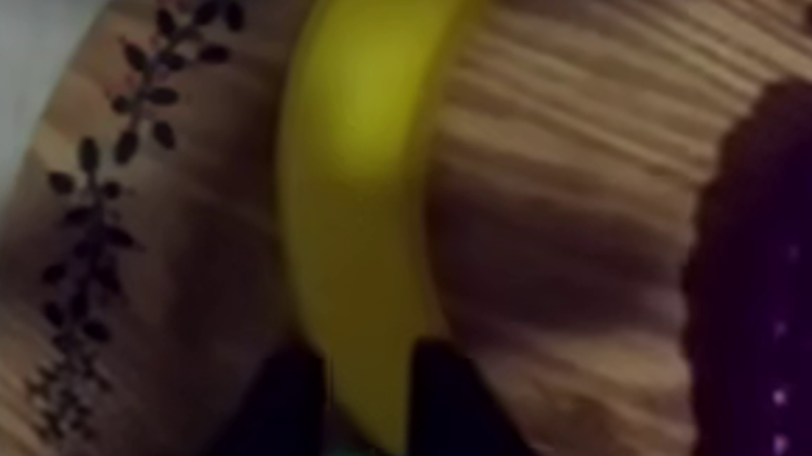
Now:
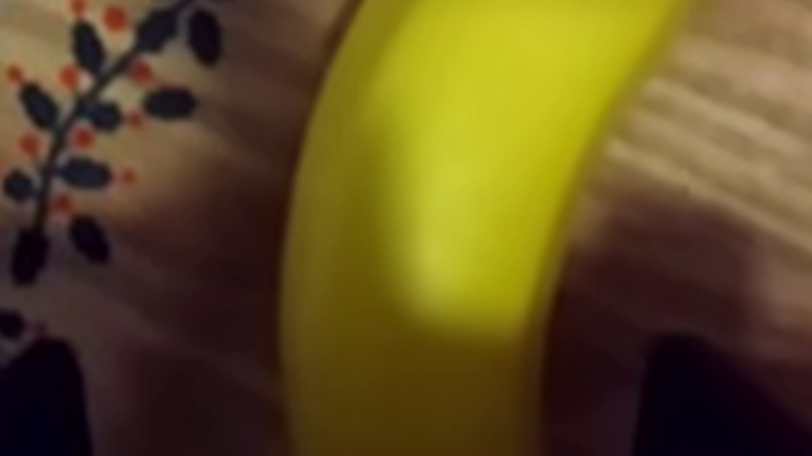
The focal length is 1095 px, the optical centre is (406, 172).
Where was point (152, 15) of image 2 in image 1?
[203, 3]
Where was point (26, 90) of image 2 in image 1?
[128, 48]
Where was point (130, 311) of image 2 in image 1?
[186, 180]
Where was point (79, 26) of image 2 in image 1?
[161, 11]
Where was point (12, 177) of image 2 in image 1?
[118, 99]
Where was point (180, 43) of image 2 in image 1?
[220, 18]
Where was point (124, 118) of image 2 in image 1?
[186, 63]
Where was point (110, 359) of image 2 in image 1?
[173, 210]
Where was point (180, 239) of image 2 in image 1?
[218, 134]
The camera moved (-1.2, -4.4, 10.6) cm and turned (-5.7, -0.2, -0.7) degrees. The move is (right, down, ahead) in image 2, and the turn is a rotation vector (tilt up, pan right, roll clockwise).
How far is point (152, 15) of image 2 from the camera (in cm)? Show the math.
In image 1: (203, 3)
Lens distortion: small
Without the rotation = (203, 3) rotated by (5.7, 0.2, 0.7) degrees = (206, -113)
Parallax in y = -113 − 15 = -128 px
Pixels from centre = -113 − 172 = -285 px
Depth = (focal length × move down − pixels from centre × move ahead) ÷ parallax = (1095 × (-4.4) − (-285) × 10.6) ÷ (-128) = (-4818 − (-3021)) ÷ (-128) = -1797 ÷ (-128) = 14.0 cm
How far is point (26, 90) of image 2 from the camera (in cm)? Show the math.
In image 1: (128, 48)
Lens distortion: too large to triangulate
Estimated depth ≈ 14.7 cm
